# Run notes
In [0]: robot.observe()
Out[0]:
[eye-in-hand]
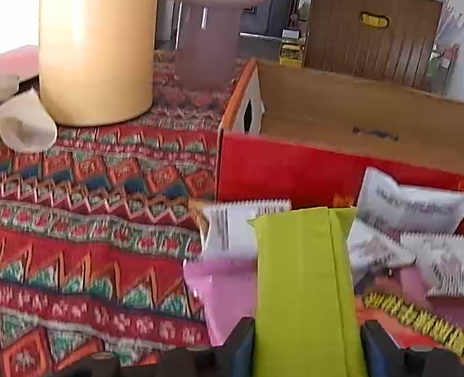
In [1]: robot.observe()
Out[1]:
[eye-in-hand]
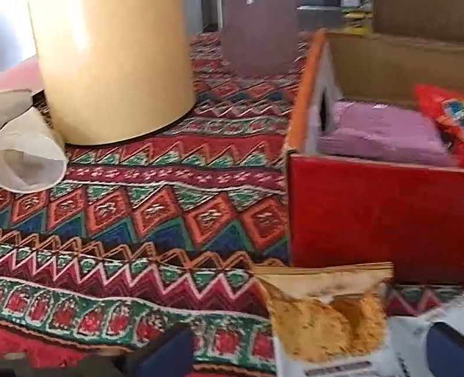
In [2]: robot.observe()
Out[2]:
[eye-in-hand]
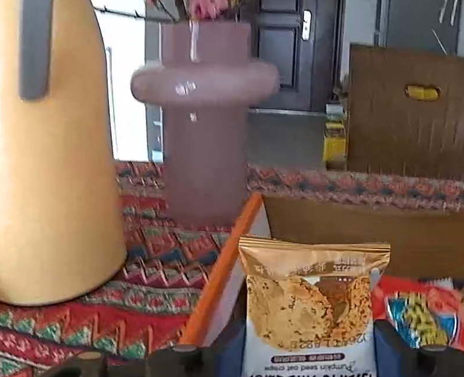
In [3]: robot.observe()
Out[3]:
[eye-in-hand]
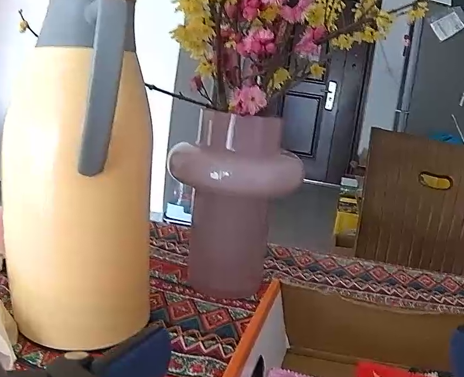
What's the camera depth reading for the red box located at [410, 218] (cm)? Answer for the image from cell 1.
The depth is 17.6cm.
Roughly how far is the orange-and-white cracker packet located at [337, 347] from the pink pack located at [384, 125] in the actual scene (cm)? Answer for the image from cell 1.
I get 13.7cm.
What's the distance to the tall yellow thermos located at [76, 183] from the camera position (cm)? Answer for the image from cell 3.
That's 31.0cm.
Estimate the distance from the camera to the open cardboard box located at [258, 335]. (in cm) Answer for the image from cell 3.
Depth: 28.7cm.
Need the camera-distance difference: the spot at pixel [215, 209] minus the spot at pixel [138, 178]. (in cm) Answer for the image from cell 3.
10.8cm more distance.
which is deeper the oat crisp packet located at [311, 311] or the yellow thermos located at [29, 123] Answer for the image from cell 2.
The farther one is the yellow thermos.
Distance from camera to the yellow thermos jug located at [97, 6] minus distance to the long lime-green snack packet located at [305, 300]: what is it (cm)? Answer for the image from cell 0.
Just about 26.6cm.
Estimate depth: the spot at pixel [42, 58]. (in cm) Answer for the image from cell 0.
44.2cm or so.
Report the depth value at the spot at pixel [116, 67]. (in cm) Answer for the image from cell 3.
About 26.9cm from the camera.
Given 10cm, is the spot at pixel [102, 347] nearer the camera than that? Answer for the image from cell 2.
no
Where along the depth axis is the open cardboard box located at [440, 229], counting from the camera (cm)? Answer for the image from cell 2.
30.6cm from the camera.
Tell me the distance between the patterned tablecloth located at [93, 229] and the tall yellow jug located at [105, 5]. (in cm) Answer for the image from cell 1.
approx 16.3cm
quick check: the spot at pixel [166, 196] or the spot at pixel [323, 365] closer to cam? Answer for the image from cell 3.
The spot at pixel [323, 365] is closest.
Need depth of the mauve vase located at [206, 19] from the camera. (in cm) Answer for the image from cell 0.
55.4cm from the camera.
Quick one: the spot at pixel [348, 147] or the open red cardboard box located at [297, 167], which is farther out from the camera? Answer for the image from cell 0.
That would be the spot at pixel [348, 147].
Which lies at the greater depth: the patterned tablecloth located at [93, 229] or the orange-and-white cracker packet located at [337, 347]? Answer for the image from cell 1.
It's the patterned tablecloth.
